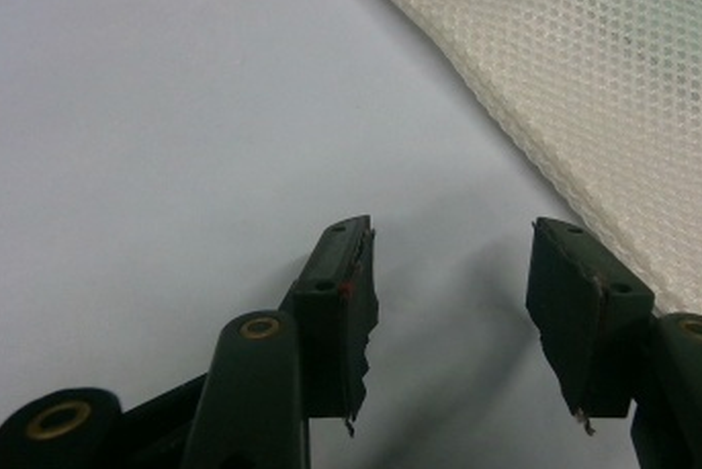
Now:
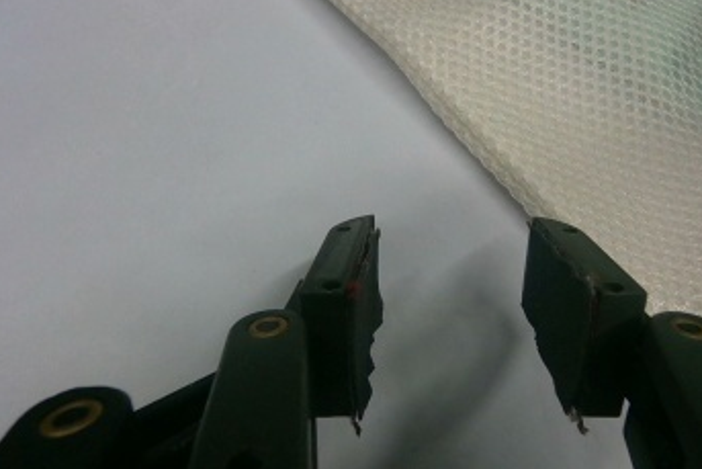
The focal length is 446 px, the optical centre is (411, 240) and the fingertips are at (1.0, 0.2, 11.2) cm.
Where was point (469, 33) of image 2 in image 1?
[519, 22]
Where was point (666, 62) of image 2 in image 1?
out of view
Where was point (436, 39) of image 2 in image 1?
[485, 27]
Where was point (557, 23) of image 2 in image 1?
[610, 15]
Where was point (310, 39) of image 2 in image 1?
[353, 23]
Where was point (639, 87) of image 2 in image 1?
[692, 84]
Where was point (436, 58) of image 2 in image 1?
[485, 46]
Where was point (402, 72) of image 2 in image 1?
[447, 60]
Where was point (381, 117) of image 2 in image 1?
[423, 104]
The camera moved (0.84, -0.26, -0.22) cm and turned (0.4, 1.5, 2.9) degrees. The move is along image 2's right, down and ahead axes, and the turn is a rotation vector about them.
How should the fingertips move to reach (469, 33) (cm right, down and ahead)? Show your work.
Same point in image 1: (519, 22)
Lens distortion: small
With the camera's turn undone = (519, 22) rotated by (-0.4, -1.5, -2.9) degrees = (495, 22)
Shift in x = 495 - 469 = 26 px
Pixels from centre = 495 - 411 = 84 px
Depth = (focal length × move right - pixels from centre × move ahead) / shift = (446 × 0.84 - 84 × (-0.22)) / 26 = (374.64 - (-18.48)) / 26 = 393.12 / 26 = 15.1 cm
Right of the camera = (x - centre x) × depth / focal length = (469 - 411) × 15.1 / 446 = 2.0 cm
Down from the camera = (y - centre y) × depth / focal length = (33 - 240) × 15.1 / 446 = -7.0 cm
From the fingertips = (right, down, depth) - fingertips = (2.0, -7.0, 15.1) - (1.0, 0.2, 11.2) = (1.0, -7.2, 3.9) cm
Between the fingers? no
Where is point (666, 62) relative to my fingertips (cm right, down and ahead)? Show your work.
Same point in image 1: out of view, so can't triangulate
Depth by eye ≈ 14.9 cm
Right of the camera = (x - centre x) × depth / focal length = (666 - 411) × 14.9 / 446 = 8.5 cm
Down from the camera = (y - centre y) × depth / focal length = (62 - 240) × 14.9 / 446 = -5.9 cm
From the fingertips = (right, down, depth) - fingertips = (8.5, -5.9, 14.9) - (1.0, 0.2, 11.2) = (7.5, -6.1, 3.7) cm
Between the fingers? no
